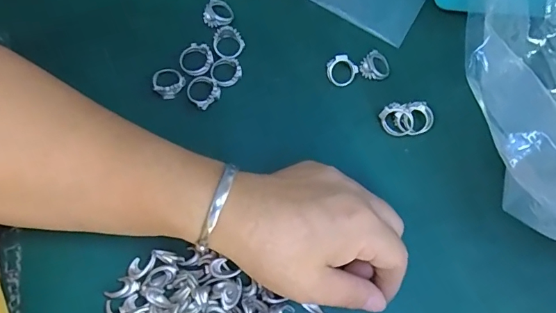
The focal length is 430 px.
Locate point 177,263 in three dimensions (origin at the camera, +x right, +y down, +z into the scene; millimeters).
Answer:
(-62, 66, 266)

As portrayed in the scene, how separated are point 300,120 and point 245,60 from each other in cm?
5.9

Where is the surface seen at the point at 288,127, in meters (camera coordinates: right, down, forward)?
(0.007, -0.021, 0.314)

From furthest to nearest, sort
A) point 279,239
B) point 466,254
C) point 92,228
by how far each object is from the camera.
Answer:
point 466,254 → point 92,228 → point 279,239

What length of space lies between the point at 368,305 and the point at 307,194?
0.261 feet

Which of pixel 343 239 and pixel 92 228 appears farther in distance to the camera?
pixel 92 228

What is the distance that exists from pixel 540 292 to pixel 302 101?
20.5cm

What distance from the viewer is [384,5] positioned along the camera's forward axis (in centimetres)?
33.3

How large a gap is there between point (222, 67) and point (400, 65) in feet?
0.434

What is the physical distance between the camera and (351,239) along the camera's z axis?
0.727 ft

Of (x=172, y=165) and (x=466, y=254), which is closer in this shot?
(x=172, y=165)

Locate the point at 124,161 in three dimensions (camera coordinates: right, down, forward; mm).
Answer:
(-81, 2, 227)

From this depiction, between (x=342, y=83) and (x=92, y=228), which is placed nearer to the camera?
(x=92, y=228)

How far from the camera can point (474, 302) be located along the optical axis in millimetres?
285

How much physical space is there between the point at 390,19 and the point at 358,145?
0.103m

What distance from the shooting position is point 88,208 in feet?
0.752

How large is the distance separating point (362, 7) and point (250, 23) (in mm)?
86

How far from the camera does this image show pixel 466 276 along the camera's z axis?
11.38 inches

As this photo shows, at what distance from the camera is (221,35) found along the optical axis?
1.029ft

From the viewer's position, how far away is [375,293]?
255mm

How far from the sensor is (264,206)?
0.225 m

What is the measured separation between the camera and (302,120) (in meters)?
0.313

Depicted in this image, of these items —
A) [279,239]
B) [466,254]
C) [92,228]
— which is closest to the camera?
[279,239]
